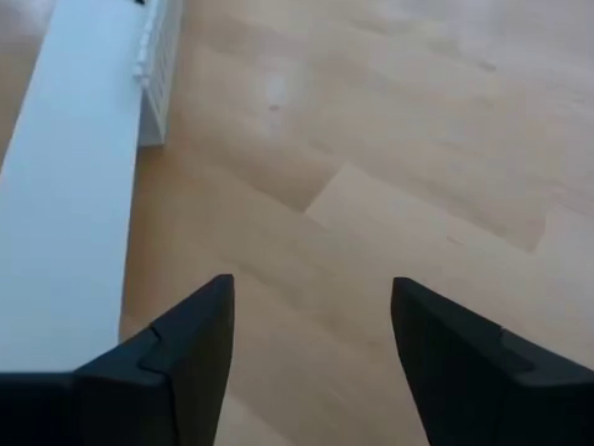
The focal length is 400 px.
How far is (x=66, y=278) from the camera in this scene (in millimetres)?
140

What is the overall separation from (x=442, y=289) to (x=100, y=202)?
154 mm

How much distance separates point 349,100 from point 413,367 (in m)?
0.205

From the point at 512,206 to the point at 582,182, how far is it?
0.154 feet

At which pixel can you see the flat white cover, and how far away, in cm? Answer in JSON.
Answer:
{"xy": [58, 212], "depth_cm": 15.3}

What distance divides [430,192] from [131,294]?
160mm

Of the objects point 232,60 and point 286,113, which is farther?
point 232,60

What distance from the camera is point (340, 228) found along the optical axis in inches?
8.03

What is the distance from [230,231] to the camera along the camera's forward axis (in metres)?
0.200

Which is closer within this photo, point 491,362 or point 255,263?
point 491,362

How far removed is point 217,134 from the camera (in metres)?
0.240

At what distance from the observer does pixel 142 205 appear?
206 mm

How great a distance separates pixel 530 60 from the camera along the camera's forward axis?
29.9cm

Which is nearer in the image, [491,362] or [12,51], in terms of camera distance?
[491,362]

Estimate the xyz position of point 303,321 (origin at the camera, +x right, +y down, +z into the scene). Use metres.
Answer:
(0.003, 0.042, 0.174)

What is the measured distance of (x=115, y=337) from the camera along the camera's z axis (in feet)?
0.437

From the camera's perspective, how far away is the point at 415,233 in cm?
20.4

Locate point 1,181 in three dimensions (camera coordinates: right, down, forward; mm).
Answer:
(-120, -17, 154)
